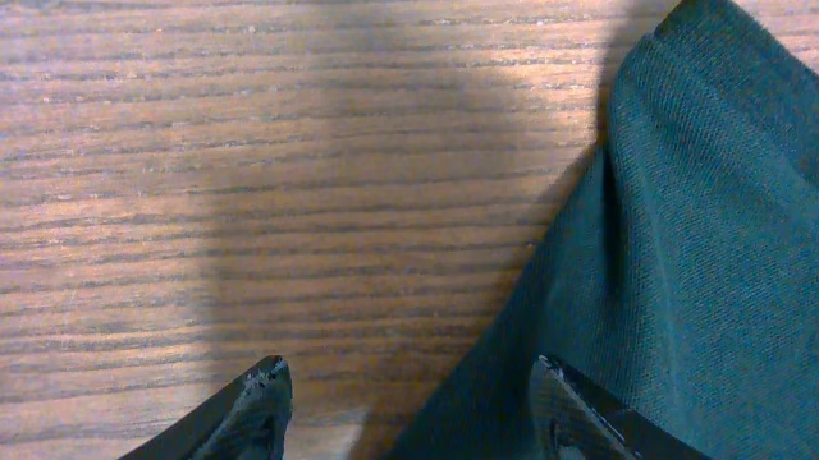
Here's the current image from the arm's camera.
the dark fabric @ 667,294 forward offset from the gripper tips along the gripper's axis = 2.0 centimetres
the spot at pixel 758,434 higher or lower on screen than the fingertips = lower
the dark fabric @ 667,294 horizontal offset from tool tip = 6.8 centimetres right
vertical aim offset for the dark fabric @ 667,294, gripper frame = 0.9 centimetres up
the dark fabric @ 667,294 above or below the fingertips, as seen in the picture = above
